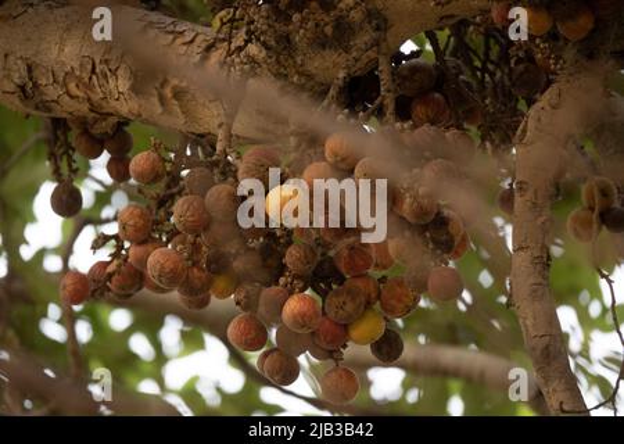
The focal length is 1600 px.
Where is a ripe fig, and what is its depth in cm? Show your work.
Pixel: (344, 304)
Edge pixels: (325, 310), (366, 299)
Size in the image = √((366 - 325)² + (310 - 299)²) = 42 px
Actual size ≈ 3.0 cm
Distance from the camera = focal length · actual size / size in the image = 1600 · 3.0 / 42 = 114.3 cm
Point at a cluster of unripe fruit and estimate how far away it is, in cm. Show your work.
Pixel: (294, 255)
Edge pixels: (64, 278), (466, 250)
Size in the image = √((466 - 64)² + (278 - 250)²) = 403 px
Actual size ≈ 28.5 cm
Distance from the camera = focal length · actual size / size in the image = 1600 · 28.5 / 403 = 113.2 cm
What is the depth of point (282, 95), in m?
1.18
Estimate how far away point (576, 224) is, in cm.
112.8
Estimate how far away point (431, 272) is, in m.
1.11
